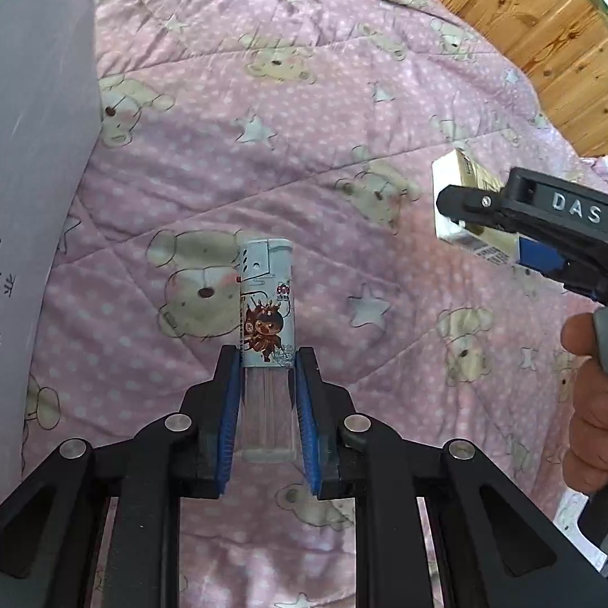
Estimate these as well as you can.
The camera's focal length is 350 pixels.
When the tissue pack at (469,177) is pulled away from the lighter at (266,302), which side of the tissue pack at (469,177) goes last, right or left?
Left.

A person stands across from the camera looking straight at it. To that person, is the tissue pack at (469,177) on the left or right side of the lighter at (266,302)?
Left.

